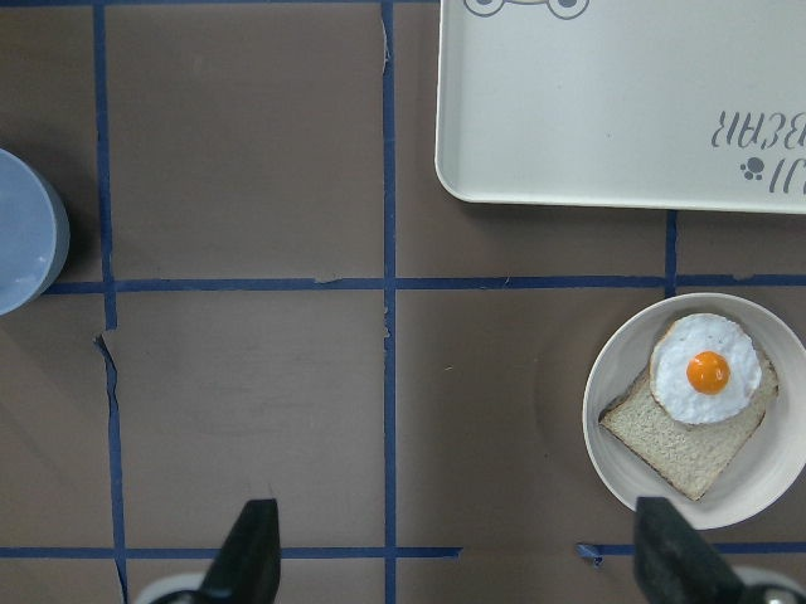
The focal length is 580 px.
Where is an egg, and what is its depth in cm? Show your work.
Location: (703, 364)
Opposite edges: (650, 368), (760, 368)
Span in the image = 760 - 650 = 110 px
Physical span: about 9.1 cm
Distance = focal length * physical span / span in the image = 580 * 9.1 / 110 = 48.0 cm
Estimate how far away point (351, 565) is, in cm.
52.0
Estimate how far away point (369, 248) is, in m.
0.500
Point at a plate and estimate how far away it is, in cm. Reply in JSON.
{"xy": [771, 459], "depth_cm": 49.9}
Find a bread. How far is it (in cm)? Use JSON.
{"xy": [686, 453], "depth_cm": 49.2}
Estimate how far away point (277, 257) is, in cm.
50.1
